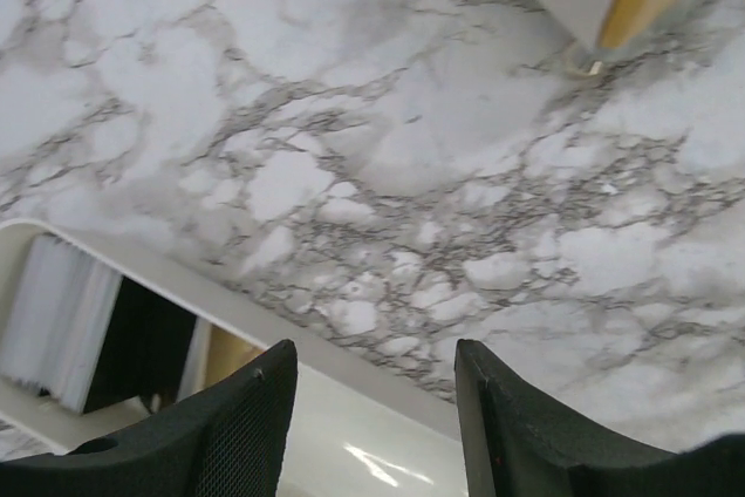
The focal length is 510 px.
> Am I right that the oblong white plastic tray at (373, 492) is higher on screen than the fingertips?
no
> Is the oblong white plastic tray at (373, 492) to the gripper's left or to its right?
left
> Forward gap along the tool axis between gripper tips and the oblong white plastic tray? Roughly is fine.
24 mm
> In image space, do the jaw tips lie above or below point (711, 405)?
above
